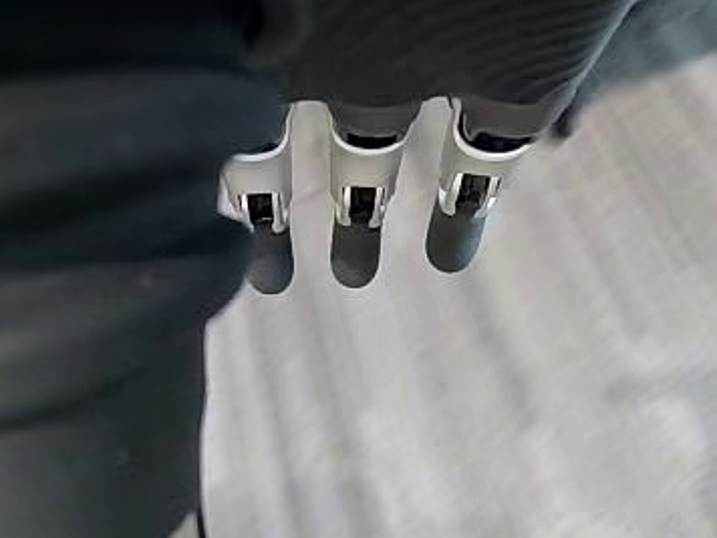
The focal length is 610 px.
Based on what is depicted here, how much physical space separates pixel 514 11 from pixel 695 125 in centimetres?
65.8

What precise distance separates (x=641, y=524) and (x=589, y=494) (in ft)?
0.153

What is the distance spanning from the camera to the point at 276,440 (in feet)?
2.318

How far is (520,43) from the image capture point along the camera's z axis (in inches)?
3.20

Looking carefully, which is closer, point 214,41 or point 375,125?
point 214,41

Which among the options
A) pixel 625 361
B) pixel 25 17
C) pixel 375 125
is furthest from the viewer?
pixel 625 361

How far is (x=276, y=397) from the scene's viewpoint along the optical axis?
2.390 feet

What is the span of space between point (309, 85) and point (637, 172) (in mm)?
639

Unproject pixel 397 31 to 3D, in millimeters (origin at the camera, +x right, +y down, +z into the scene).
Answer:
(4, -28, 75)

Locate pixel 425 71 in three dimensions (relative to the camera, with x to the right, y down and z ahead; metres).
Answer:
(0.009, -0.026, 0.084)

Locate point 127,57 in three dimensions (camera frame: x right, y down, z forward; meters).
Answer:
(-0.019, -0.017, 0.049)

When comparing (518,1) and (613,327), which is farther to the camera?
(613,327)

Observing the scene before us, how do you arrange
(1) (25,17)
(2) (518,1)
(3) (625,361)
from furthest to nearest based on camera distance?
(3) (625,361)
(2) (518,1)
(1) (25,17)

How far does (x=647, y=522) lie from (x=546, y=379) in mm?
150

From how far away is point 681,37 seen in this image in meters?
0.682

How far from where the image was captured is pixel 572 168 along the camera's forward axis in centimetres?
68.0

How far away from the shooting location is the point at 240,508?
0.693 meters

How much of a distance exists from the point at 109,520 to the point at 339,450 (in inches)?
25.08

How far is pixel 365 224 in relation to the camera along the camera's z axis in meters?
0.159

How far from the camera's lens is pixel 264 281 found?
0.161 m

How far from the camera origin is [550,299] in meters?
0.636

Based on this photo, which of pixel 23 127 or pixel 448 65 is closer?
pixel 23 127
